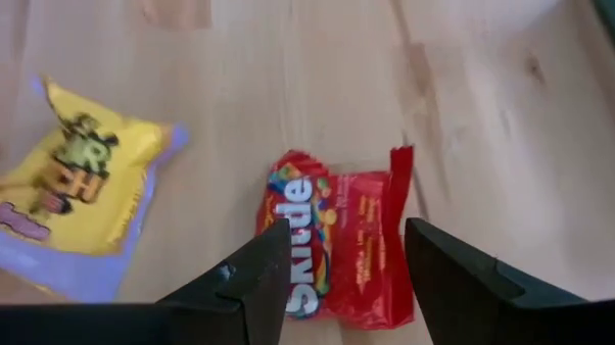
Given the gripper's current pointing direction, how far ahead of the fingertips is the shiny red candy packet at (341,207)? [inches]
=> About 0.8 inches
